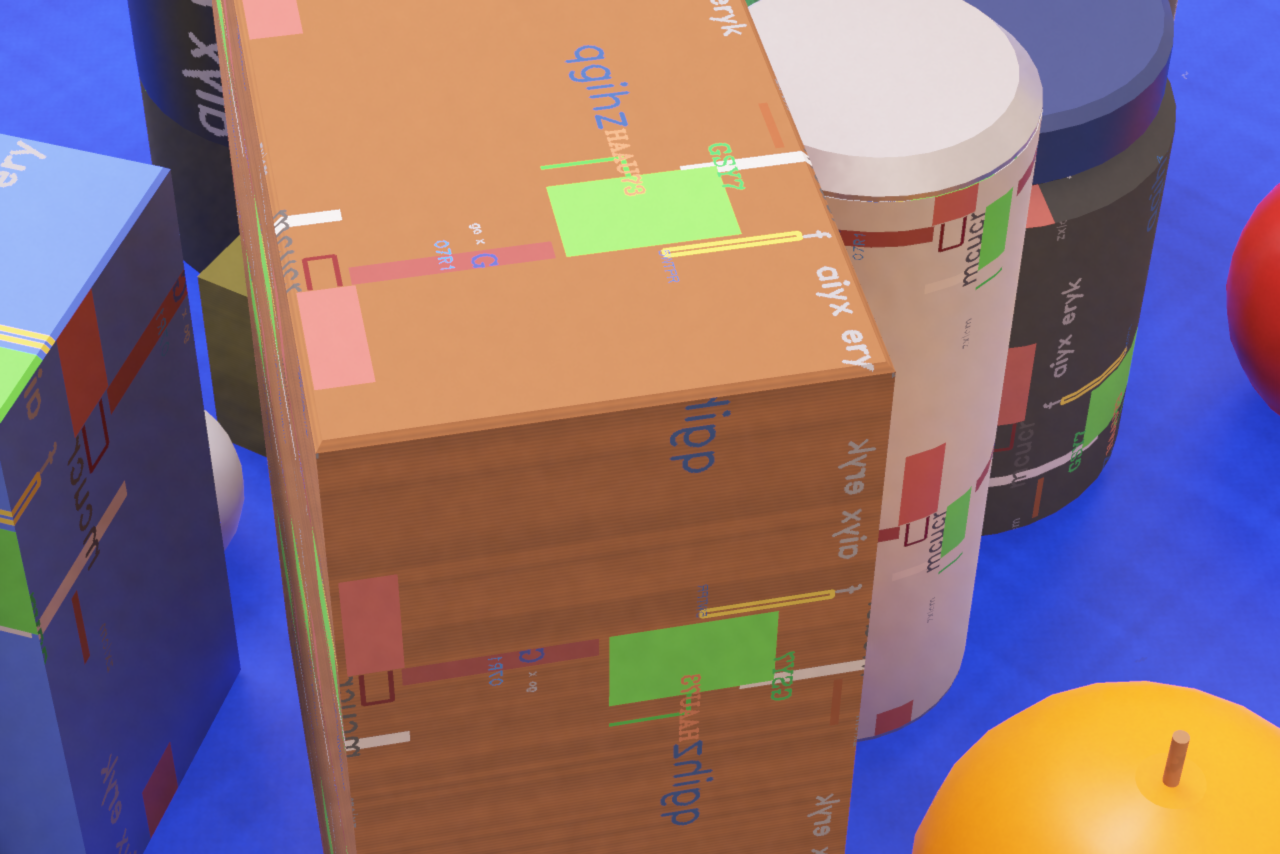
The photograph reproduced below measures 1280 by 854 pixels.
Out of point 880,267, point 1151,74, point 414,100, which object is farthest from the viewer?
point 1151,74

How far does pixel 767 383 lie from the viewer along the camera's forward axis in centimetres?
26.1

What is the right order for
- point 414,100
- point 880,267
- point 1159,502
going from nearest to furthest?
point 414,100, point 880,267, point 1159,502

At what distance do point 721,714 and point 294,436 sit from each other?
0.058m

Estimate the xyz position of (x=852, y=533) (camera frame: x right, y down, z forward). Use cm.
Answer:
(2.2, 1.1, 27.8)

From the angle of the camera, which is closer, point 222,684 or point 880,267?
point 880,267

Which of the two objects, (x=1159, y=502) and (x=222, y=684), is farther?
(x=1159, y=502)

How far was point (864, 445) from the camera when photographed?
27.0cm

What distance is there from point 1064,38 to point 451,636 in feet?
0.757

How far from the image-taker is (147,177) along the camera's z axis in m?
0.413

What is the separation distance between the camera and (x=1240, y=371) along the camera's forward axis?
22.03 inches

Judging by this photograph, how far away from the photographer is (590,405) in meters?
0.259

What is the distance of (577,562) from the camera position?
27.3cm

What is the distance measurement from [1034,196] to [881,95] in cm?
6.7

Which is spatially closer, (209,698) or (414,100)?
(414,100)

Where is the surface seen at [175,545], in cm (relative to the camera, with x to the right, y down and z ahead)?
(-7.7, 2.0, 45.2)

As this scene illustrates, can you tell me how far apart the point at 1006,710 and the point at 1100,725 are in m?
0.086

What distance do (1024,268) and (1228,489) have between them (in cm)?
9.1

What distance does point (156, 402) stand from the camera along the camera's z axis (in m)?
0.431

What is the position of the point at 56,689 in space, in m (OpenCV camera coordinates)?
(-0.089, 0.040, 0.416)

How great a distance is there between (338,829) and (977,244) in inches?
5.17

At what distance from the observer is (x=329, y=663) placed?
29.9 centimetres

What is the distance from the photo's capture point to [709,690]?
29.1 centimetres
